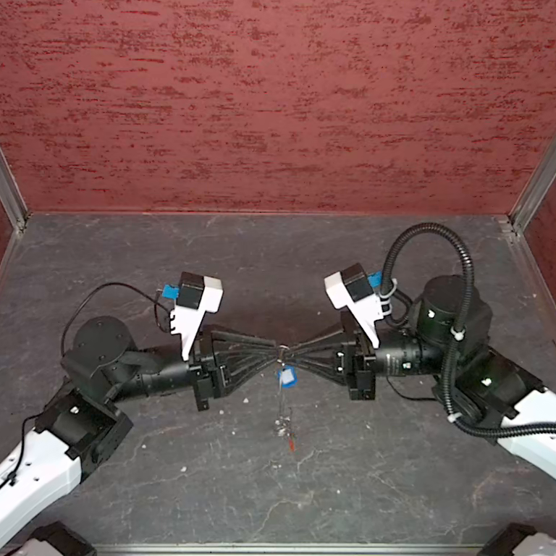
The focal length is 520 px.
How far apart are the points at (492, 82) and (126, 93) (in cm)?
70.6
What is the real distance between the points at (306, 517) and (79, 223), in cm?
80.1
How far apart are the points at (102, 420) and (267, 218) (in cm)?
75.8
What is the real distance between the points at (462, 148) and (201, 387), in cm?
84.6
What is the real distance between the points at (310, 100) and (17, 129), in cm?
61.0
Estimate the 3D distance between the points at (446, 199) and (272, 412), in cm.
66.9
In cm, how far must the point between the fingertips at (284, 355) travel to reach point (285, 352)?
0.8
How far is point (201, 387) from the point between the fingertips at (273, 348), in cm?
10.2
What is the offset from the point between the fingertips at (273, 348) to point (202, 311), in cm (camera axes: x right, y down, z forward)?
-8.0, -4.9, -5.4
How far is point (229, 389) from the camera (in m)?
0.609
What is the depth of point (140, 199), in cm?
123.6
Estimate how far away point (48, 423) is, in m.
0.555
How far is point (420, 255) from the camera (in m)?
1.188
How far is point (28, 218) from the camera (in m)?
1.248
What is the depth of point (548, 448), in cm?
50.5
